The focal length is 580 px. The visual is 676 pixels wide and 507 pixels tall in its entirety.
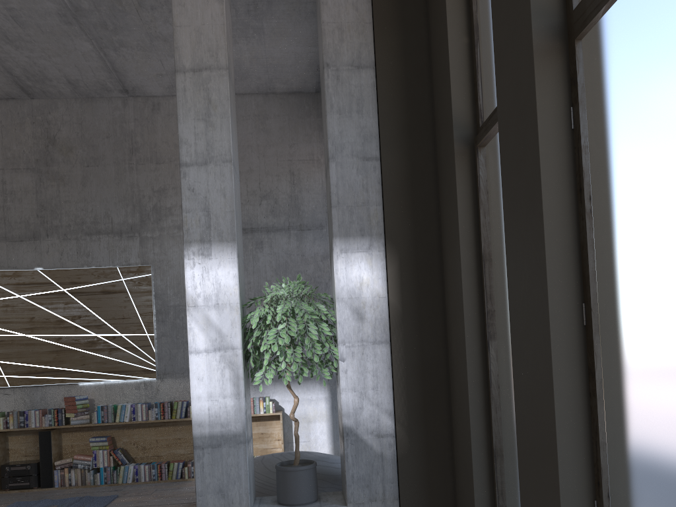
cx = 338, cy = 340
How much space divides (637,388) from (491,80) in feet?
7.96

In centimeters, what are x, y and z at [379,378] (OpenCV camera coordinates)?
(33, 29, 450)

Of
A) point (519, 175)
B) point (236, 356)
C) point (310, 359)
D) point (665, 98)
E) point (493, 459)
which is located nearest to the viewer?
point (665, 98)

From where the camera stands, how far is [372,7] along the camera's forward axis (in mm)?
4571

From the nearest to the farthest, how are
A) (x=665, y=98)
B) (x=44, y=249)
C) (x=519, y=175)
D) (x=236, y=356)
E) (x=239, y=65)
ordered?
1. (x=665, y=98)
2. (x=519, y=175)
3. (x=236, y=356)
4. (x=239, y=65)
5. (x=44, y=249)

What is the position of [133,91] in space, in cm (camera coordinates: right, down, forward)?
(-270, -329, 764)

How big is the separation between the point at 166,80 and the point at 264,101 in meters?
1.29

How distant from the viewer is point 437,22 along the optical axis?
4328 millimetres

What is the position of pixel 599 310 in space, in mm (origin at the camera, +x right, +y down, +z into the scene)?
(1179, -136, 2614)

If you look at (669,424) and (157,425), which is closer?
(669,424)

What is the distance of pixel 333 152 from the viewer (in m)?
4.51

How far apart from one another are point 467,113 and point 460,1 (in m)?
0.80

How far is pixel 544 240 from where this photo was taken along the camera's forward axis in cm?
268

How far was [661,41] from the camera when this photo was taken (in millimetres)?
2084

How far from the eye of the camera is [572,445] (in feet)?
8.74

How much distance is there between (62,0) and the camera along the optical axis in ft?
18.5

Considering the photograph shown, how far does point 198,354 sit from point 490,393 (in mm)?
2174

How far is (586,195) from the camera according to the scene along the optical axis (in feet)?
8.62

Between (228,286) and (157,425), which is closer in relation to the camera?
(228,286)

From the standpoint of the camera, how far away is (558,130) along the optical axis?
269 cm

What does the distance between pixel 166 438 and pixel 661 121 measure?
6914mm

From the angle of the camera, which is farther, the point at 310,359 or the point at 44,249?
the point at 44,249

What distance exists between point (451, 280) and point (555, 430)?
6.13ft
